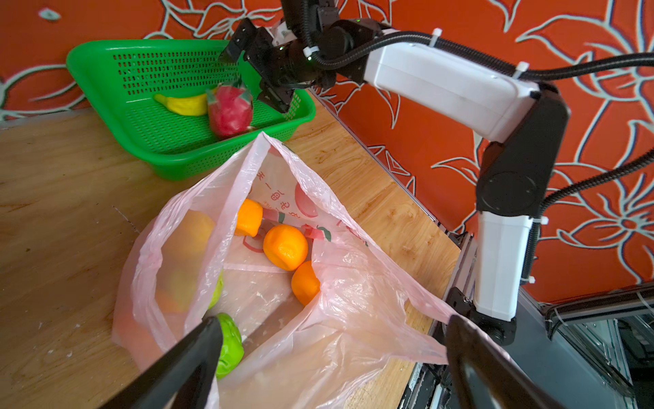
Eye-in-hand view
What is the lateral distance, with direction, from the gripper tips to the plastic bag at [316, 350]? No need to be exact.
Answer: 19 mm to the left.
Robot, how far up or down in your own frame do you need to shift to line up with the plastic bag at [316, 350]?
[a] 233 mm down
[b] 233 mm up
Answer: a
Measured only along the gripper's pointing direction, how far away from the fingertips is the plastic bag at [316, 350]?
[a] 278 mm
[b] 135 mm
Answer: b
